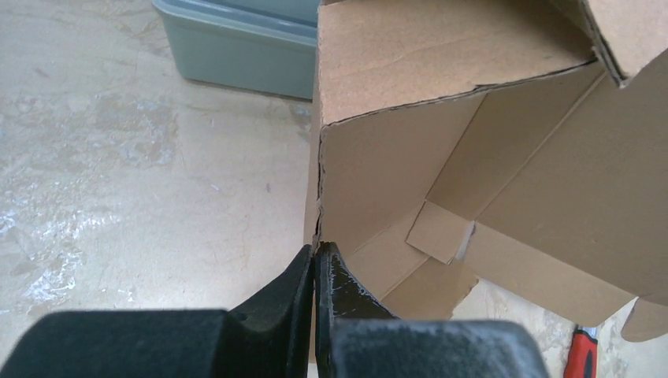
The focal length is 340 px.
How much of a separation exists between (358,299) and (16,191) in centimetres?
33.9

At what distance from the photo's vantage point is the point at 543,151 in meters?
0.275

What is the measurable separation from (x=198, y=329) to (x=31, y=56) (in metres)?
0.427

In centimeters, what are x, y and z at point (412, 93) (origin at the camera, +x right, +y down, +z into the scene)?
(2.1, -2.8, 9.7)

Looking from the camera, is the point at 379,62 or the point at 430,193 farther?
the point at 430,193

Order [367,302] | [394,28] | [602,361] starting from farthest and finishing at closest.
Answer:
[602,361] > [394,28] > [367,302]

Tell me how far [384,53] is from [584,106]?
20.5cm

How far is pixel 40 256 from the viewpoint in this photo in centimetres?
27.2

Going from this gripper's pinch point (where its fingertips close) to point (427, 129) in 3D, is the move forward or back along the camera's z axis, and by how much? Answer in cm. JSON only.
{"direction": "forward", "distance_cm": 10.9}

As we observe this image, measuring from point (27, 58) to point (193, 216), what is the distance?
0.714 feet

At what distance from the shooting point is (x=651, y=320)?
34.0 centimetres

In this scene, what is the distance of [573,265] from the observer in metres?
0.349

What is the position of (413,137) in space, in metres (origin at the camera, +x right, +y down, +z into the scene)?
(0.055, -0.041, 0.253)

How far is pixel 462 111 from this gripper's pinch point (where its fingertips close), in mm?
184

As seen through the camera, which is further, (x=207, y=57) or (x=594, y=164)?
(x=207, y=57)

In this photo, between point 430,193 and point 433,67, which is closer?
point 433,67

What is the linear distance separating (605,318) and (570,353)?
9.1cm

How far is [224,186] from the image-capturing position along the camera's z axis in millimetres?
343

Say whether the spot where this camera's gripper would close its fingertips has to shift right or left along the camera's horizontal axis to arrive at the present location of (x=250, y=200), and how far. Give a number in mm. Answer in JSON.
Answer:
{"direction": "left", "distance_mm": 83}

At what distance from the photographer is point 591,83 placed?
22.3cm

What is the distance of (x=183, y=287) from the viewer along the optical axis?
30.0 centimetres

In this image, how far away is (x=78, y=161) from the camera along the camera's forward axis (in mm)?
304

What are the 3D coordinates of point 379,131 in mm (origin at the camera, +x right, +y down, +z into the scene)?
(26, -39, 219)

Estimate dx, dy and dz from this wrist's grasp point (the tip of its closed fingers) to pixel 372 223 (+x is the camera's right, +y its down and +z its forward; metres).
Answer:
(0.041, 0.006, 0.180)

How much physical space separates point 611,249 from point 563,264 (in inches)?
2.01

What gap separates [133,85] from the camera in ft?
1.132

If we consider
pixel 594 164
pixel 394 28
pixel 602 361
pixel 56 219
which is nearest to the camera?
pixel 394 28
